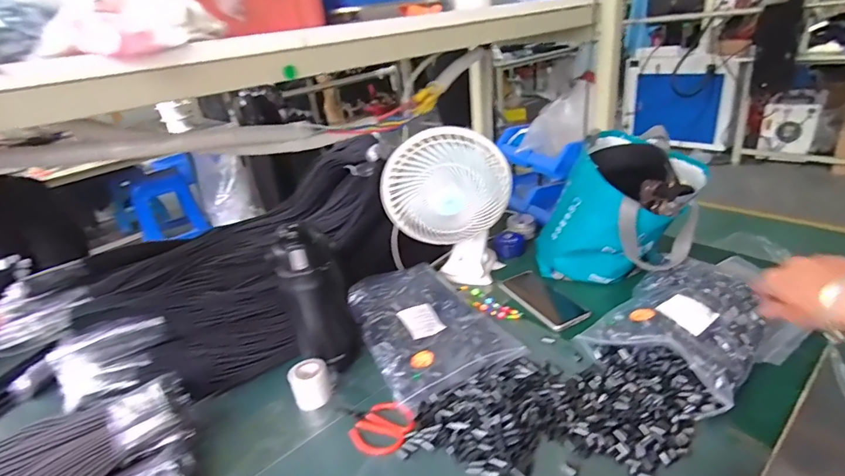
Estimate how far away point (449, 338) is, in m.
0.717
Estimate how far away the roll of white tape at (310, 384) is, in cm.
63.7
